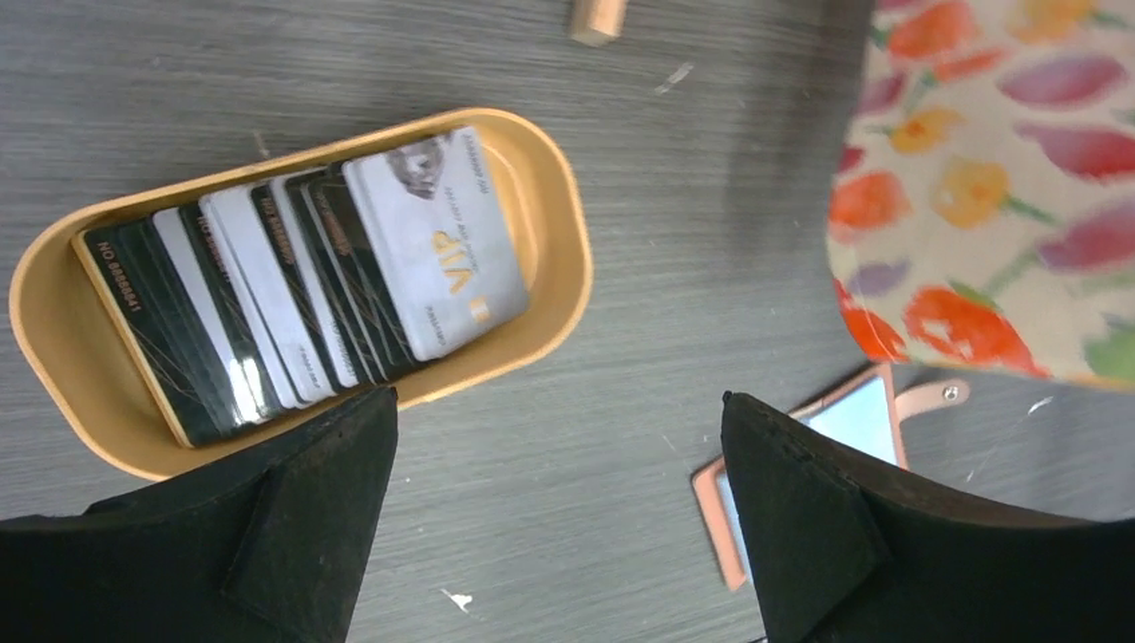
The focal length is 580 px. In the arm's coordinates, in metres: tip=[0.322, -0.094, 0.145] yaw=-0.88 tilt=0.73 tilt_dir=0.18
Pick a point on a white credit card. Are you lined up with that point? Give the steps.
White credit card: at (423, 193)
Going straight down, the gripper lands at: (457, 306)
Offset right in the image: about -0.012 m
Offset up in the image: about 0.047 m
Image right, in the arm's axes = (cos(yaw), sin(yaw)) = (cos(-0.88), sin(-0.88)) = (0.637, -0.771)
Image up, in the arm's axes = (-sin(yaw), cos(yaw)) = (0.771, 0.637)
Move = offset right * image right + offset up * image up = -0.012 * (0.637, -0.771) + 0.047 * (0.771, 0.637) = (0.029, 0.039) m
Goal = tip + move = (0.322, -0.094) + (0.029, 0.039) = (0.351, -0.055) m
Length of the move = sqrt(0.029^2 + 0.039^2) = 0.049 m
Lined up (within 0.02 m)? 0.049 >= 0.02, so no
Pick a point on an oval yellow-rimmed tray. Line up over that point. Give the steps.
Oval yellow-rimmed tray: at (72, 347)
Going straight down, the gripper lands at: (457, 306)
Offset right in the image: about -0.132 m
Offset up in the image: about -0.001 m
Image right, in the arm's axes = (cos(yaw), sin(yaw)) = (cos(-0.88), sin(-0.88)) = (0.637, -0.771)
Image up, in the arm's axes = (-sin(yaw), cos(yaw)) = (0.771, 0.637)
Move = offset right * image right + offset up * image up = -0.132 * (0.637, -0.771) + (-0.001) * (0.771, 0.637) = (-0.085, 0.101) m
Goal = tip + move = (0.322, -0.094) + (-0.085, 0.101) = (0.237, 0.007) m
Length of the move = sqrt((-0.085)^2 + 0.101^2) = 0.132 m
Already lined up (within 0.02 m)? 0.132 >= 0.02, so no
